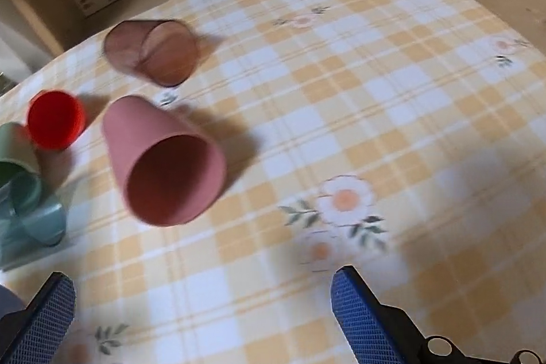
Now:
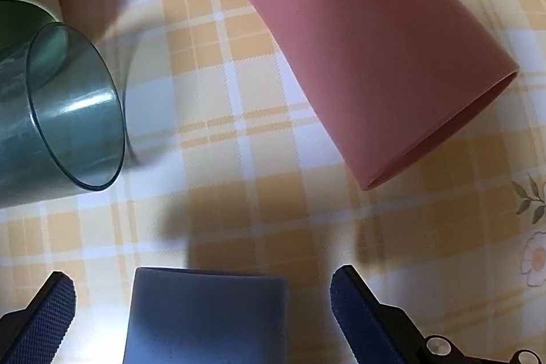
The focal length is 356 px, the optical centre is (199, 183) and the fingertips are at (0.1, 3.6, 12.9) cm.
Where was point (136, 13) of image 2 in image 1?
[77, 171]
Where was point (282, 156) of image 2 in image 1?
[131, 228]
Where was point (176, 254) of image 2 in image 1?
[82, 284]
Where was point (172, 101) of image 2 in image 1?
[87, 211]
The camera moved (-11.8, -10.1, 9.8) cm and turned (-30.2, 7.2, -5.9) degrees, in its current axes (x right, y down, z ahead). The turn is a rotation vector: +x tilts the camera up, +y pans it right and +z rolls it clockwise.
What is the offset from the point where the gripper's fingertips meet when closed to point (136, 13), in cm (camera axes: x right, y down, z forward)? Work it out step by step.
Same point in image 1: (77, 171)
Lens distortion: large, but it has little effect on this depth
Without the rotation = (77, 171) rotated by (30.2, -7.2, 5.9) degrees = (7, -69)
Disparity in x = 7 - 136 = -129 px
Pixels from centre = 7 - 199 = -192 px
Depth = (focal length · move right - pixels from centre · move ahead) / disparity = (356 · (-11.8) - (-192) · 9.8) / (-129) = (-4200.8 - (-1881.6)) / (-129) = -2319.2 / (-129) = 18.0 cm
Right of the camera ≈ -3.5 cm
Down from the camera ≈ -9.5 cm
From the fingertips = (right, down, depth) - fingertips = (-3.5, -9.5, 18.0) - (0.1, 3.6, 12.9) = (-3.6, -13.1, 5.1) cm
Is that point where the fingertips would close? no
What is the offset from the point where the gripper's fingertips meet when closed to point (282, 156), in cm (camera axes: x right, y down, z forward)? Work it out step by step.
Same point in image 1: (131, 228)
Lens distortion: small
Without the rotation = (131, 228) rotated by (30.2, -7.2, 5.9) degrees = (80, 19)
Disparity in x = 80 - 282 = -202 px
Pixels from centre = 80 - 199 = -119 px
Depth = (focal length · move right - pixels from centre · move ahead) / disparity = (356 · (-11.8) - (-119) · 9.8) / (-202) = (-4200.8 - (-1166.2)) / (-202) = -3034.6 / (-202) = 15.0 cm
Right of the camera = (x - centre x) · depth / focal length = (282 - 199) · 15.0 / 356 = 3.5 cm
Down from the camera = (y - centre y) · depth / focal length = (156 - 183) · 15.0 / 356 = -1.1 cm
From the fingertips = (right, down, depth) - fingertips = (3.5, -1.1, 15.0) - (0.1, 3.6, 12.9) = (3.4, -4.7, 2.1) cm
Is that point where the fingertips would close? no
